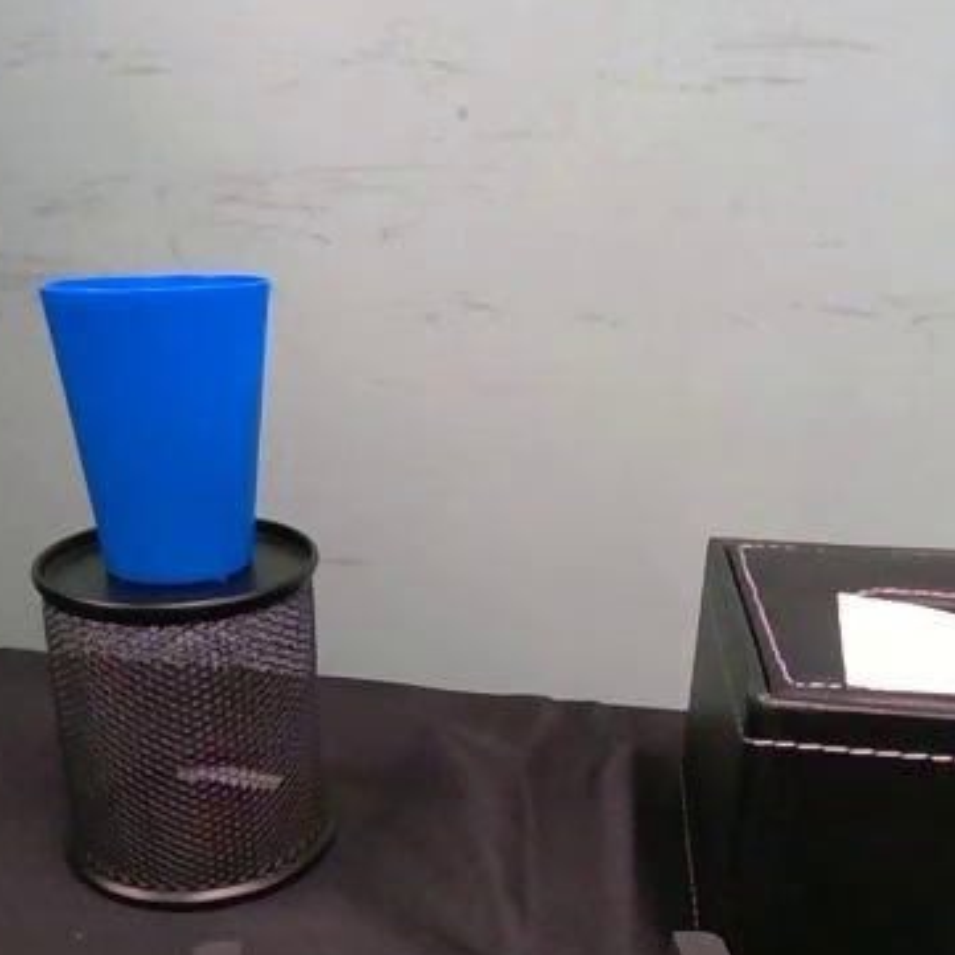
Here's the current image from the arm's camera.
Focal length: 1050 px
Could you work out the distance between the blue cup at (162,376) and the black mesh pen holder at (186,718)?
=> 9.2 cm
